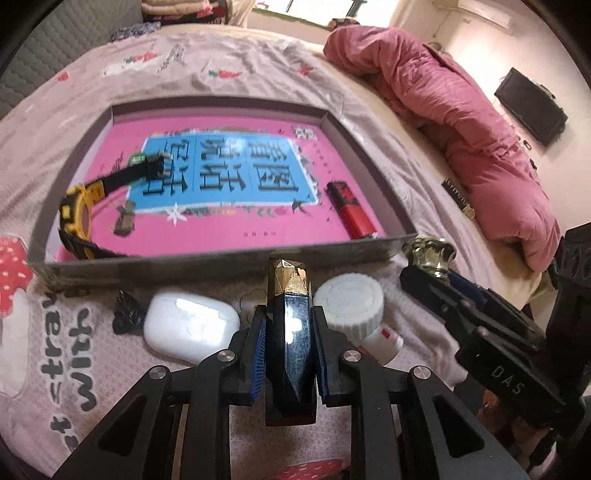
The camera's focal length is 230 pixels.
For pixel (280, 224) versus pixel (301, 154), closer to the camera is pixel (280, 224).
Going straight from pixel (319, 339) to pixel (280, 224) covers 10.5 centimeters.
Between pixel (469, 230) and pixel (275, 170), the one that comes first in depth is pixel (275, 170).
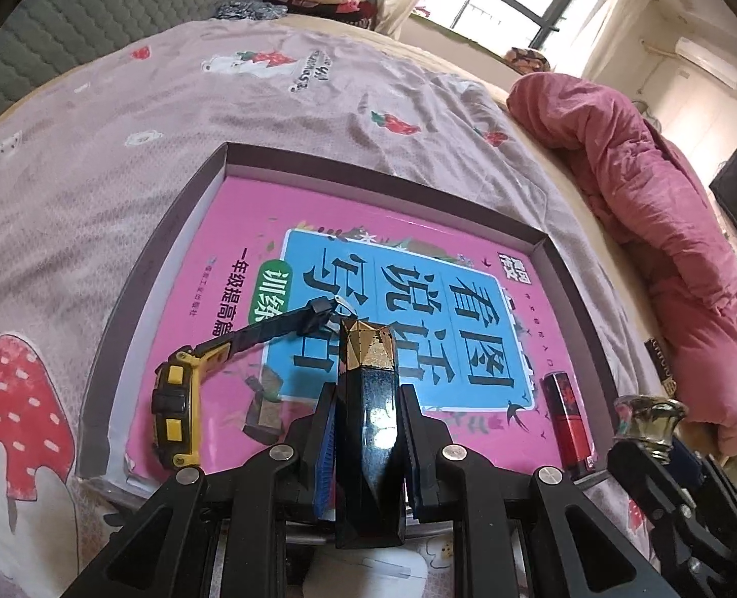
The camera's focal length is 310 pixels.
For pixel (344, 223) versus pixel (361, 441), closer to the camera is pixel (361, 441).
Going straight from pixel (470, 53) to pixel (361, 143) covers 277.2 centimeters.
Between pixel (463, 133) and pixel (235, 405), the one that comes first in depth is pixel (235, 405).
